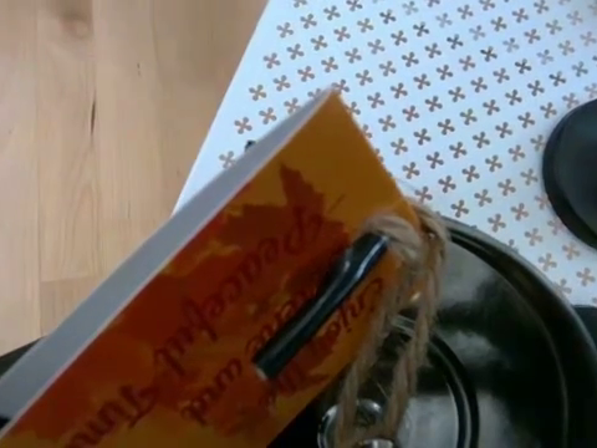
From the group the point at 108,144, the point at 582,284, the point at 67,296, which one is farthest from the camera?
the point at 108,144

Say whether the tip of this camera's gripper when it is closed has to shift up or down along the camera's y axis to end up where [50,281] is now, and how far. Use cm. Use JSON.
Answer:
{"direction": "down", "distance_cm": 2.3}

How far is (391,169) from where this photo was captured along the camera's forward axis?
16.6 cm

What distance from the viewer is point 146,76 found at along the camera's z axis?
31.4 centimetres

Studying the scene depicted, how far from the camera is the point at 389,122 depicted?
0.559ft

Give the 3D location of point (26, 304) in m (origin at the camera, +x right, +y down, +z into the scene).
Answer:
(-0.192, 0.057, 0.282)

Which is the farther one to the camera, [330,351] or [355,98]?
[355,98]

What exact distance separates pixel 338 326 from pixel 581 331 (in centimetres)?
4.4

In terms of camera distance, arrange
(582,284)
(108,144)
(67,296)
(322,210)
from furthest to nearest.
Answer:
1. (108,144)
2. (67,296)
3. (582,284)
4. (322,210)

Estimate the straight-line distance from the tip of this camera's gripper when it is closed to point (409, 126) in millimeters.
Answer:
93

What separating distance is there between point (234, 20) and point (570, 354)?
13.02 inches

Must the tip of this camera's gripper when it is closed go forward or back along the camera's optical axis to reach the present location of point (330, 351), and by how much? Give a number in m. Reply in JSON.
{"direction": "back", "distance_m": 0.041}

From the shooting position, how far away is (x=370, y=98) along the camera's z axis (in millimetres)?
172

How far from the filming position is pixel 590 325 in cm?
7.5

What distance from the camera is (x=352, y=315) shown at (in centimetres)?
6.9

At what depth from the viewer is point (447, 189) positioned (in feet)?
0.545

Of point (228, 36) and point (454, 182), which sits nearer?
point (454, 182)

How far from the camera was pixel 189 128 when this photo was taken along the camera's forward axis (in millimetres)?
308

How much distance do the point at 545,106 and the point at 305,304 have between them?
166mm

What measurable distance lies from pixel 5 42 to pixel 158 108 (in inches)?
5.37

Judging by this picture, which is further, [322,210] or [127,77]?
[127,77]

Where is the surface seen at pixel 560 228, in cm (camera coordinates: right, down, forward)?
(10.7, 0.2, 16.5)

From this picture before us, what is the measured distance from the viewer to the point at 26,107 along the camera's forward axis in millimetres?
307

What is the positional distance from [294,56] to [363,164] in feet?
0.422

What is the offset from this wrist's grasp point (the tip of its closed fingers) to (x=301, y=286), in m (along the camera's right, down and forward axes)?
(-0.009, -0.008, -0.047)

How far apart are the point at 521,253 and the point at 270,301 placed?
13.9 cm

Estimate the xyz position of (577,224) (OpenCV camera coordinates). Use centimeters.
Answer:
(11.1, 0.0, 16.0)
